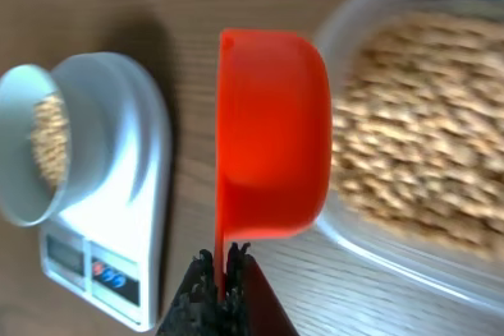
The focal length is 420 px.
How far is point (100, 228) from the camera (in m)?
0.35
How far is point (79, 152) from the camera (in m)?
0.28
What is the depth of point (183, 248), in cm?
32.5
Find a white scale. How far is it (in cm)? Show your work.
Location: (100, 238)
Edge pixels: (96, 306), (117, 53)
Size in pixels = sqrt((117 - 96)^2 + (306 - 53)^2) = 254 px
Actual size: about 22.2 cm
Depth = focal length * actual size / size in pixels = 420 * 22.2 / 254 = 36.7 cm
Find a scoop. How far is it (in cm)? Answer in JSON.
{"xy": [273, 82], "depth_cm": 9.4}
